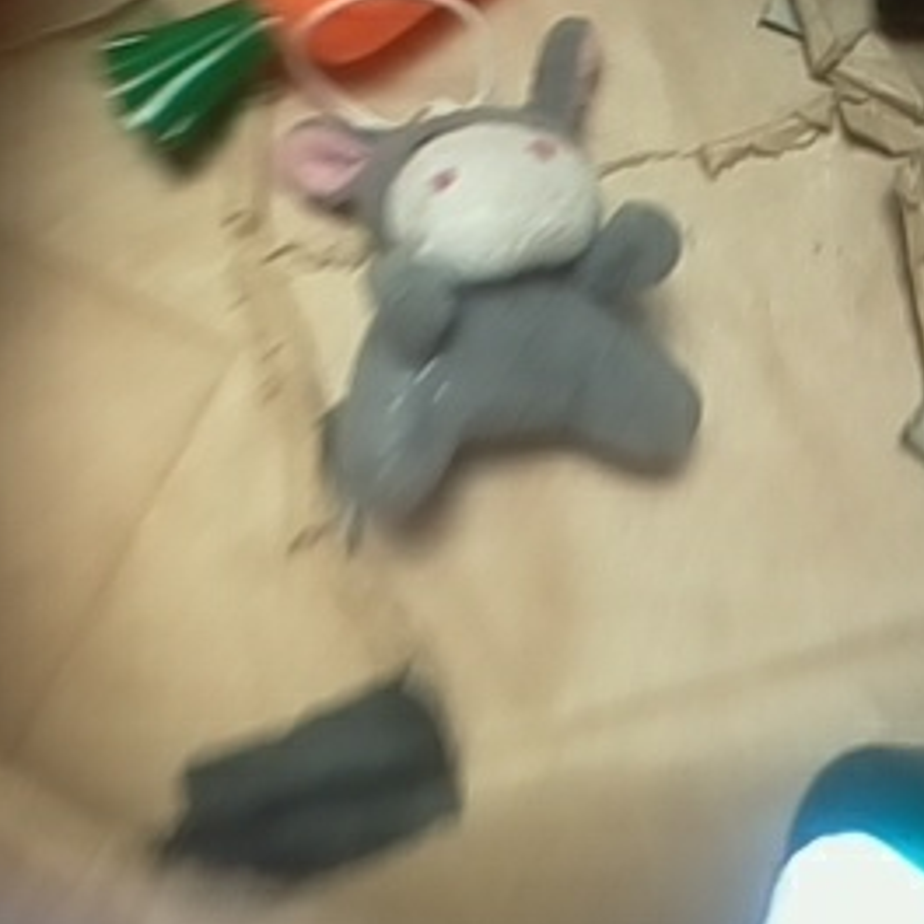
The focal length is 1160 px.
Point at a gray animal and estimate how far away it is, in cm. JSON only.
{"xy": [502, 337], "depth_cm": 18.6}
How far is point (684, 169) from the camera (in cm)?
20.4
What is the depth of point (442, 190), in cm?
18.3
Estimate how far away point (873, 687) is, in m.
0.18
